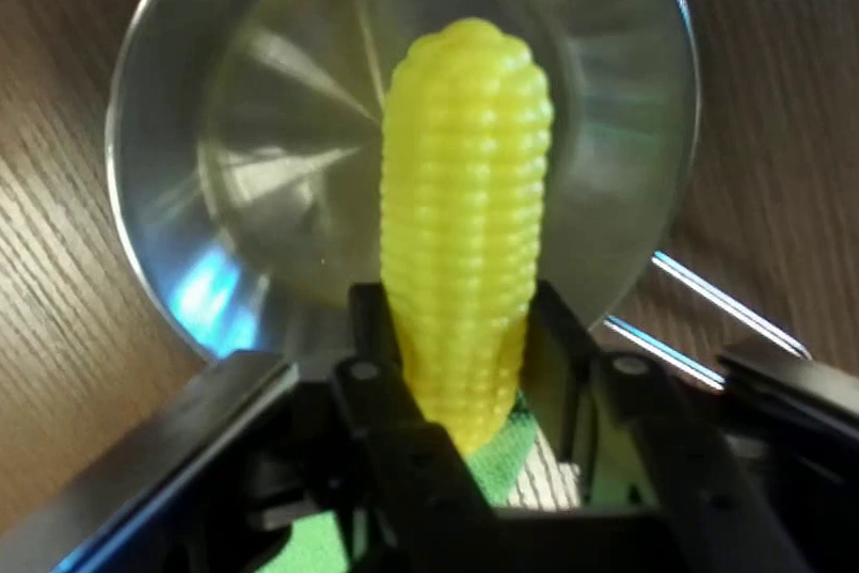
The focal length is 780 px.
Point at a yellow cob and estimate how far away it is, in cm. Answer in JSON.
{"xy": [468, 107], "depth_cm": 14.1}
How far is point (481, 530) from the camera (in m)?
0.08
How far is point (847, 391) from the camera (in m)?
0.12
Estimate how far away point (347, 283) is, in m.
0.21
